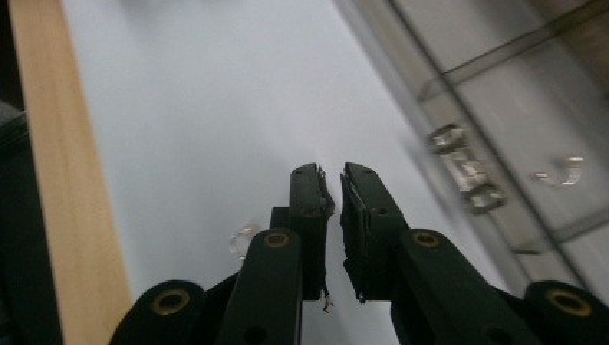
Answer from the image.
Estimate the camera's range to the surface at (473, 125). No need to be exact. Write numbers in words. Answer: Five inches
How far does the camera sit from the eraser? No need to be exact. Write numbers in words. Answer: Not in this picture
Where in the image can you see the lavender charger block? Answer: Lavender charger block not visible
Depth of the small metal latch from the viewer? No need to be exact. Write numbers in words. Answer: Five inches
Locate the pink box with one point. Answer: Pink box not found
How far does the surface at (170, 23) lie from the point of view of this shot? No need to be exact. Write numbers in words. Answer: Seven inches
